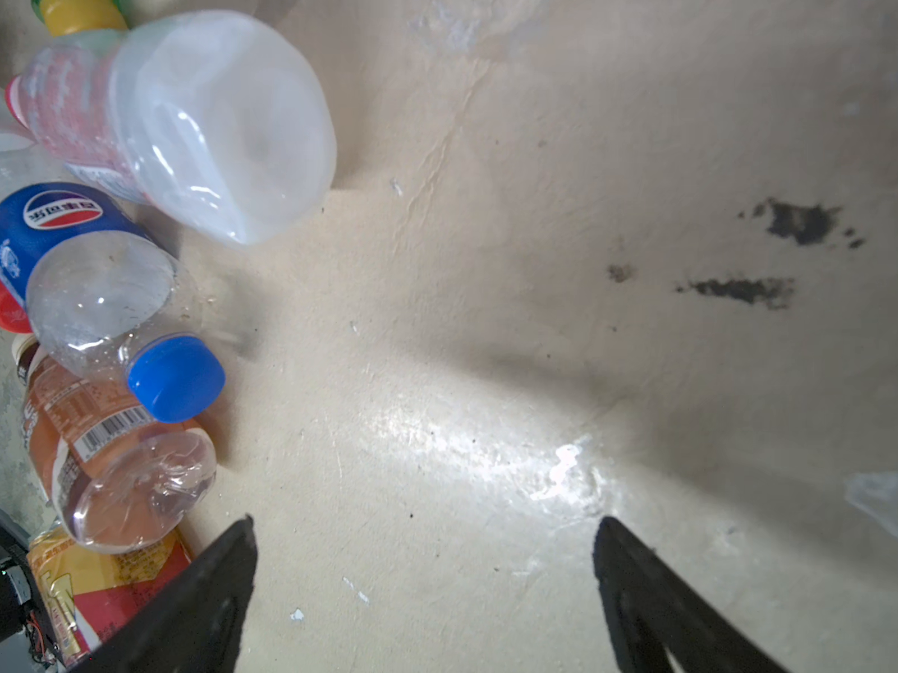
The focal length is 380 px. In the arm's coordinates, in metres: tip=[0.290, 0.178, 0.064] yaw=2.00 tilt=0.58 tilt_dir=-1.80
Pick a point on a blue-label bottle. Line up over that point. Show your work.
Blue-label bottle: at (66, 256)
Spot straight below the gripper: (480, 465)
Offset right in the picture ≈ -0.149 m
Offset up in the picture ≈ 0.070 m
Picture right, in the arm's axes = (cos(yaw), sin(yaw)) = (cos(2.00), sin(2.00)) = (-0.416, 0.909)
Picture up, in the arm's axes = (-sin(yaw), cos(yaw)) = (-0.909, -0.416)
Move = offset right * picture right + offset up * picture up = -0.149 * (-0.416, 0.909) + 0.070 * (-0.909, -0.416) = (-0.002, -0.165) m
New position = tip + move = (0.290, 0.178) + (-0.002, -0.165) = (0.288, 0.013) m
Length of the move = sqrt((-0.002)^2 + (-0.165)^2) = 0.165 m
Lined up already (within 0.02 m)? 0.165 >= 0.02, so no
